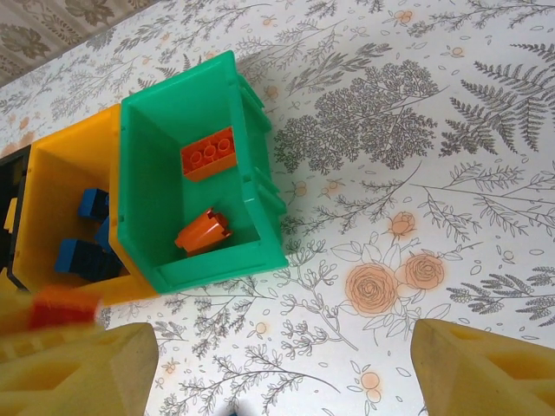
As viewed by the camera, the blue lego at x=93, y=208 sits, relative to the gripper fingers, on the left.
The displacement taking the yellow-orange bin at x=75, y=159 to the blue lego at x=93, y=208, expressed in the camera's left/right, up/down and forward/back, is 2.9cm to the right, 5.4cm down and 1.6cm back.
